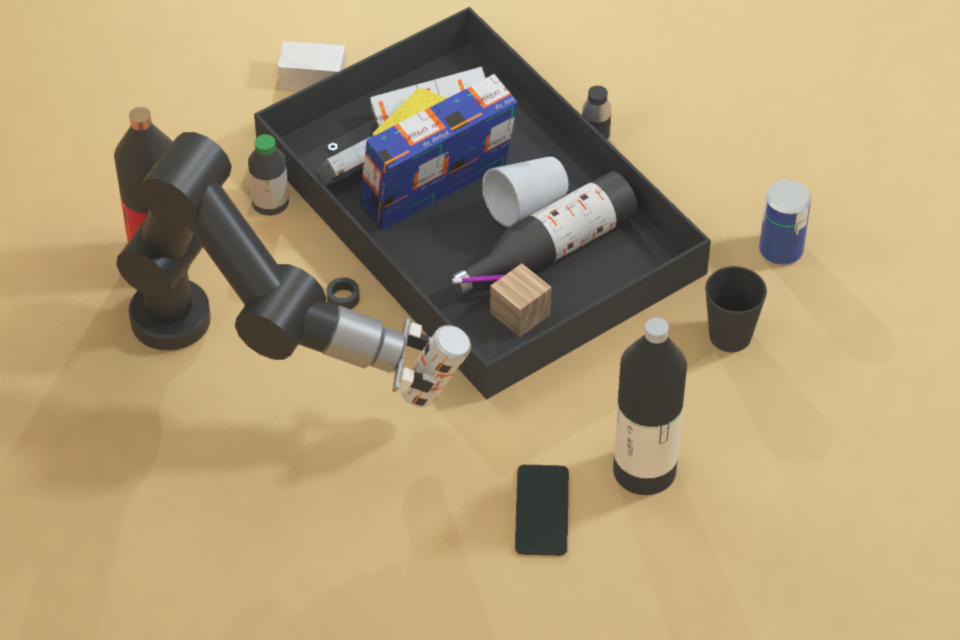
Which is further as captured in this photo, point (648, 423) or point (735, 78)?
point (735, 78)

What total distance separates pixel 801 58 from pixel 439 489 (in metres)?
1.01

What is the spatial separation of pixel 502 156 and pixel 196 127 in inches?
18.92

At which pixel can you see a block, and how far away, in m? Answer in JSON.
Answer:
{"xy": [520, 300], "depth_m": 3.638}

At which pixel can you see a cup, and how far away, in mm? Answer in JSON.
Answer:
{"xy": [523, 188], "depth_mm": 3716}

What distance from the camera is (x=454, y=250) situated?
3.78 metres

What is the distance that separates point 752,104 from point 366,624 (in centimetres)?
111.3

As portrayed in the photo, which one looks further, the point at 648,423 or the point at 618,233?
the point at 618,233

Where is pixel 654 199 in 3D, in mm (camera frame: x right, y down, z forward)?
(257, -178, 3773)

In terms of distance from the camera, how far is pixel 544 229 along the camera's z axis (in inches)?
145.95

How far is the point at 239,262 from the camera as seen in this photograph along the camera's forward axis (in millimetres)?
3393

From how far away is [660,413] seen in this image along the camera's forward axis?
3360mm

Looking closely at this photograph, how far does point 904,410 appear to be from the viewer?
359.4 centimetres

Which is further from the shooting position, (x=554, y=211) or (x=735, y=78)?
(x=735, y=78)

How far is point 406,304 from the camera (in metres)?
3.69

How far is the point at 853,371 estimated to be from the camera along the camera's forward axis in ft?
11.94

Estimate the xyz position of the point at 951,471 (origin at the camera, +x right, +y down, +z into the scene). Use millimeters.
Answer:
(650, 209, 3527)

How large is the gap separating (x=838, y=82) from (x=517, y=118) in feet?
1.67

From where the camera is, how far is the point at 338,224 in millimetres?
3774
